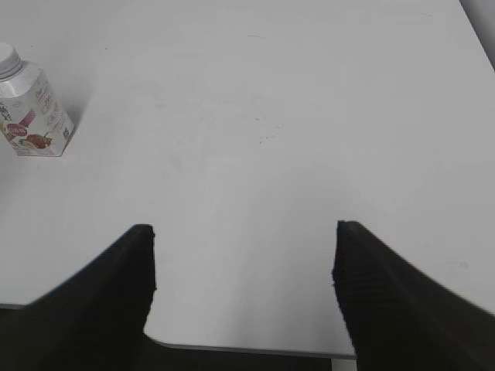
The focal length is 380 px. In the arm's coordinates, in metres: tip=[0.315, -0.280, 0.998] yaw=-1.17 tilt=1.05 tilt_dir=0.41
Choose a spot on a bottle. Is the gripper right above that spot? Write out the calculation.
Bottle: at (32, 115)
Where the gripper would land: (250, 369)
Offset right in the picture ~ -0.220 m
Offset up in the picture ~ 0.234 m
Picture right, in the arm's axes = (cos(yaw), sin(yaw)) = (cos(-1.17), sin(-1.17)) = (0.390, -0.921)
Picture up, in the arm's axes = (-sin(yaw), cos(yaw)) = (0.921, 0.390)
Move = offset right * picture right + offset up * picture up = -0.220 * (0.390, -0.921) + 0.234 * (0.921, 0.390) = (0.130, 0.294) m
New position = tip + move = (0.315, -0.280) + (0.130, 0.294) = (0.445, 0.014) m
Length of the move = sqrt(0.130**2 + 0.294**2) = 0.321 m
Lined up (within 0.02 m)? 0.321 >= 0.02, so no
